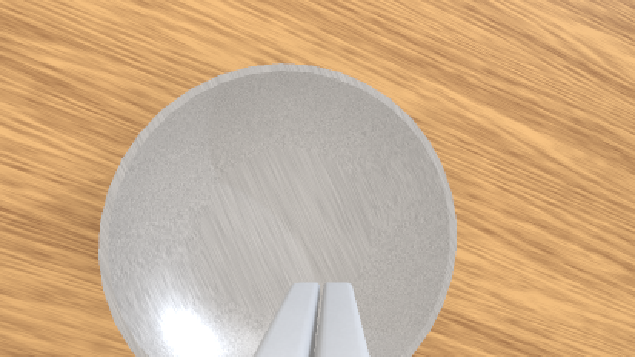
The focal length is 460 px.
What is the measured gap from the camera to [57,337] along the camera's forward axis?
19.8cm

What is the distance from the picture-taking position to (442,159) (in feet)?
0.712

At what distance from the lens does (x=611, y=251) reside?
22.7cm

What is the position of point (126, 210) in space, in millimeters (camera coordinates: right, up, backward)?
(-69, -11, -179)

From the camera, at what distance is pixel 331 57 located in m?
0.212

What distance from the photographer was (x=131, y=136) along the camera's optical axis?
20.2cm

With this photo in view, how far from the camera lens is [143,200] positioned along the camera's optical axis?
18.4cm

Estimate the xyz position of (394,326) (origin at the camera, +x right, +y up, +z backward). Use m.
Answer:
(0.033, -0.061, -0.194)

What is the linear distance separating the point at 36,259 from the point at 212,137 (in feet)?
0.272

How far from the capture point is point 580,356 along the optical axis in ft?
0.734

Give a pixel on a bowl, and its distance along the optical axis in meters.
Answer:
[272,220], 0.204 meters

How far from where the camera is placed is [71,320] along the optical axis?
7.80 inches
